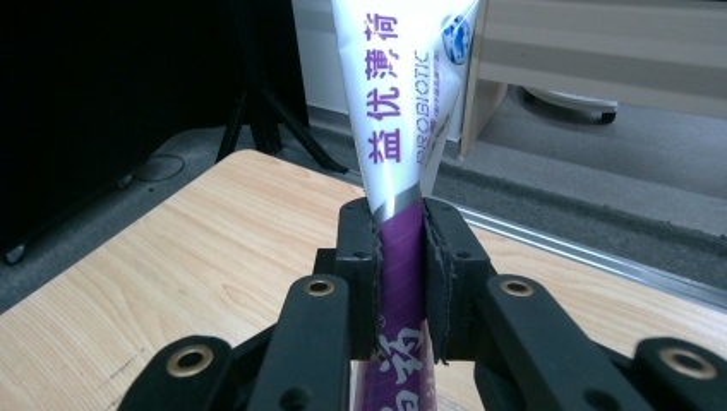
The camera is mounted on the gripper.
Measure the straight-line distance from the surface at x=26, y=232 to the surface at x=722, y=273. Answer in inches. 82.1 inches
What's the camera's distance to the surface at x=722, y=273? Answer in inches. 40.3 inches
Out of the surface at x=372, y=218 and the surface at x=609, y=235, which one is the farther away? the surface at x=609, y=235
